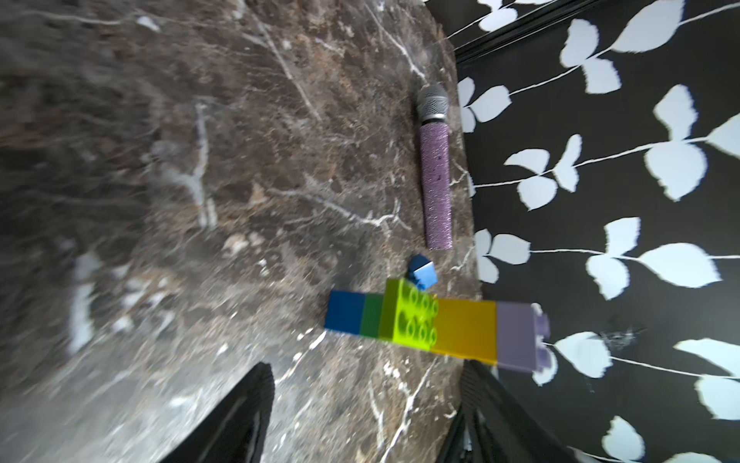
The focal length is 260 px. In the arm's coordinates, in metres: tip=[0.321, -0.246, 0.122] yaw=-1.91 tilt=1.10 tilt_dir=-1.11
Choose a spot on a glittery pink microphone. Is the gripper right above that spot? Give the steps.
Glittery pink microphone: pixel (433, 103)
Where the gripper would land: (221, 338)
Gap right in the image ~ 0.259 m
Gap up in the image ~ 0.283 m
Image right, in the arm's axes = (cos(yaw), sin(yaw)) = (cos(-1.91), sin(-1.91)) = (-0.333, -0.943)
Image up, in the arm's axes = (-sin(yaw), cos(yaw)) = (0.943, -0.333)
Move = gap right * image right + gap up * image up = 0.259 * (-0.333, -0.943) + 0.283 * (0.943, -0.333) = (0.181, -0.338) m
Goal = tip + move = (0.321, -0.246) + (0.181, -0.338) = (0.502, -0.584) m
Distance to move = sqrt(0.181**2 + (-0.338)**2) = 0.383 m
Lined up (within 0.02 m)? 0.383 >= 0.02, so no
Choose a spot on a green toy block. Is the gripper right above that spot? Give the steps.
Green toy block: pixel (409, 306)
Where the gripper would land: (221, 338)
Gap right in the image ~ 0.055 m
Gap up in the image ~ 0.018 m
Image right, in the arm's axes = (cos(yaw), sin(yaw)) = (cos(-1.91), sin(-1.91)) = (-0.333, -0.943)
Image up, in the arm's axes = (-sin(yaw), cos(yaw)) = (0.943, -0.333)
Move = gap right * image right + gap up * image up = 0.055 * (-0.333, -0.943) + 0.018 * (0.943, -0.333) = (-0.001, -0.058) m
Goal = tip + move = (0.321, -0.246) + (-0.001, -0.058) = (0.320, -0.304) m
Distance to move = sqrt((-0.001)**2 + (-0.058)**2) = 0.058 m
Lined up (within 0.02 m)? 0.058 >= 0.02, so no
